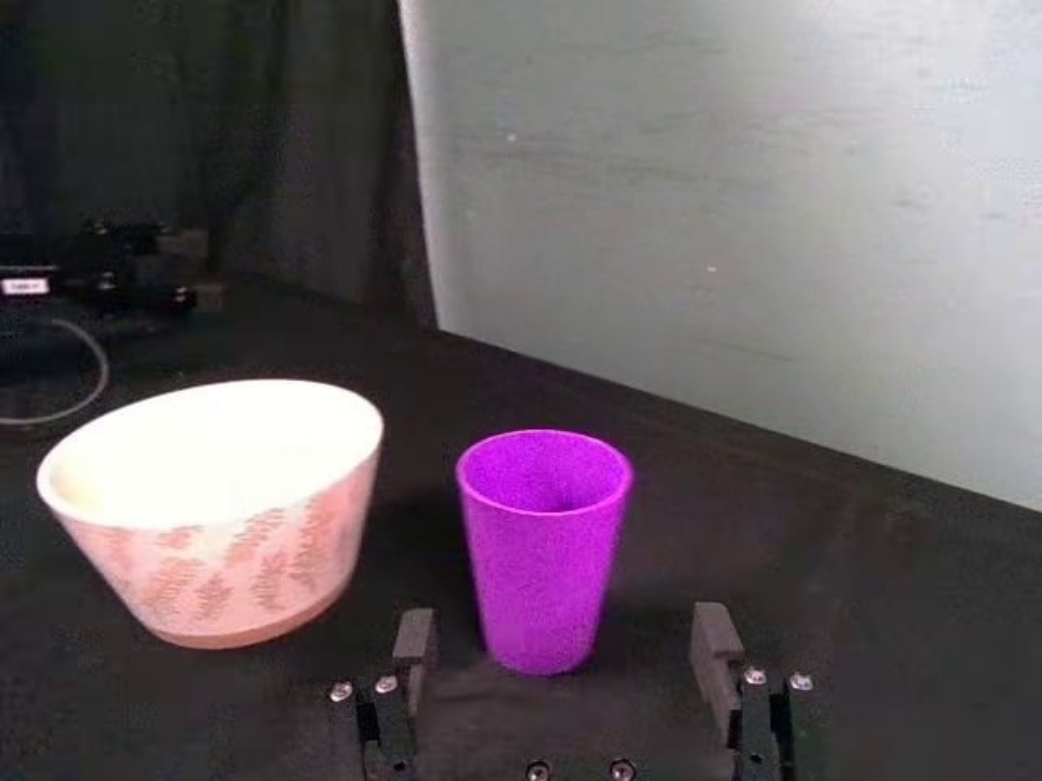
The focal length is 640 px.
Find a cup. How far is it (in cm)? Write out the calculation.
Location: (544, 492)
Edges: (543, 430), (543, 674)
Apparent size = 674 - 430 = 244 px
Physical size ~ 9.8 cm
Depth = focal length * physical size / apparent size = 640 * 9.8 / 244 = 25.7 cm
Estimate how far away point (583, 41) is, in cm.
77.2
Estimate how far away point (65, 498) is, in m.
0.24
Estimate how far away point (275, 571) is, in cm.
24.1
